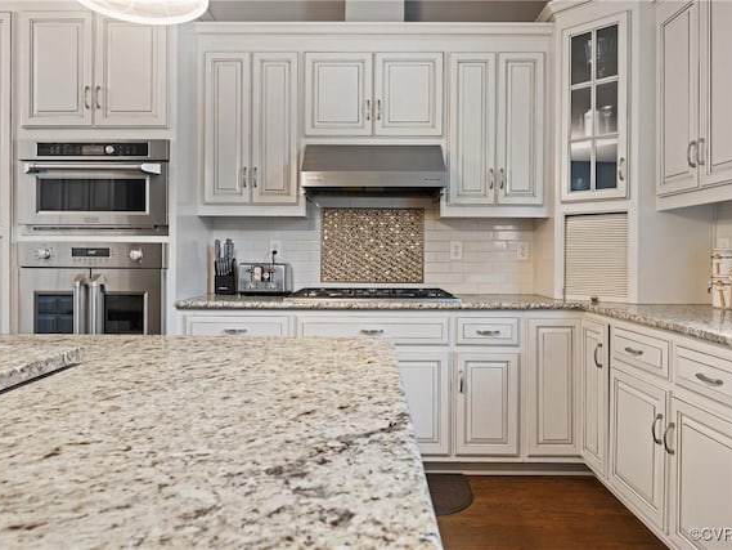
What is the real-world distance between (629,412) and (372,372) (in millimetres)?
1637

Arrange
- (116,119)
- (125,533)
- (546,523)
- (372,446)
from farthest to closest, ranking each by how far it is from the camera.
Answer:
(116,119) → (546,523) → (372,446) → (125,533)

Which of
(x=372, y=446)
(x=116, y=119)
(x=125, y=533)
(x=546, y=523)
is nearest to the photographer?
(x=125, y=533)

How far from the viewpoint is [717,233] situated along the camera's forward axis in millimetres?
2588

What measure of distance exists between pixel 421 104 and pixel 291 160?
2.67ft

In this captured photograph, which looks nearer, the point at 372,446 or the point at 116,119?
the point at 372,446

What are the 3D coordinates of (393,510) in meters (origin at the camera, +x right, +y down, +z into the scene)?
(0.02, 0.20, 0.45)

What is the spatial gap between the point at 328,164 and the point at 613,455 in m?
1.99

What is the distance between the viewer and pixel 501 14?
10.7 feet

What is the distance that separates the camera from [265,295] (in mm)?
3084

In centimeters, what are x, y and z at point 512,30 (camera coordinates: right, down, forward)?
(83, -138, 291)

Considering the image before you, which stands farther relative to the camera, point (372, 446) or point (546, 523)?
point (546, 523)

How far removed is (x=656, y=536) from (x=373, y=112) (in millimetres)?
2448

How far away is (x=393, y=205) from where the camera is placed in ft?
10.8

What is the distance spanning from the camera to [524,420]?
268 cm

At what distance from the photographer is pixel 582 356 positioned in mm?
2594

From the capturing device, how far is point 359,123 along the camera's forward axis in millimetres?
2963

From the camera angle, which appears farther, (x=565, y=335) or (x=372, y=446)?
(x=565, y=335)

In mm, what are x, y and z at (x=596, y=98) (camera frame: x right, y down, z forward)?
(1218, -933, 2737)

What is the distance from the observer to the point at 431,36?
2946mm

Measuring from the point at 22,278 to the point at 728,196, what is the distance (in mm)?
3272

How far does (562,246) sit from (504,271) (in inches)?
18.9

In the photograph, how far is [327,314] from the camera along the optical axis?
263cm
